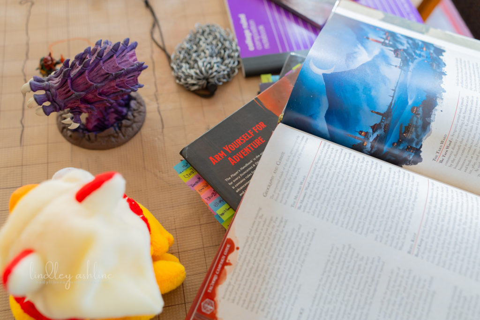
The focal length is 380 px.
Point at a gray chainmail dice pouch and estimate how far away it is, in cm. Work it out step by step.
Location: (206, 58)
Opposite edges: (176, 79), (234, 38)
Size in the image = √((234 - 176)² + (79 - 38)²) = 71 px
Real size ≈ 8.1 cm
Distance from the camera = focal length × real size / size in the image = 380 × 8.1 / 71 = 43.4 cm
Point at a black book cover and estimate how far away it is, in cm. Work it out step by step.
Location: (238, 141)
Opposite edges: (207, 182), (298, 67)
Size in the image = √((298 - 207)² + (182 - 67)²) = 147 px
Real size ≈ 14.1 cm
Distance from the camera = focal length × real size / size in the image = 380 × 14.1 / 147 = 36.4 cm
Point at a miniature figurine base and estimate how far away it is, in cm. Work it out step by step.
Location: (110, 133)
Opposite edges: (65, 138), (144, 118)
Size in the image = √((144 - 65)² + (138 - 118)²) = 81 px
Real size ≈ 8.6 cm
Distance from the camera = focal length × real size / size in the image = 380 × 8.6 / 81 = 40.3 cm
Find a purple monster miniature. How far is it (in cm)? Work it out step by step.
Location: (93, 95)
Opposite edges: (37, 114), (146, 66)
Size in the image = √((146 - 37)² + (114 - 66)²) = 119 px
Real size ≈ 10.4 cm
Distance from the camera = focal length × real size / size in the image = 380 × 10.4 / 119 = 33.2 cm
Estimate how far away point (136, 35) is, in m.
0.47
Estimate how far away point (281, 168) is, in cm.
32.6
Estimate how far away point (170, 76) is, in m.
0.45
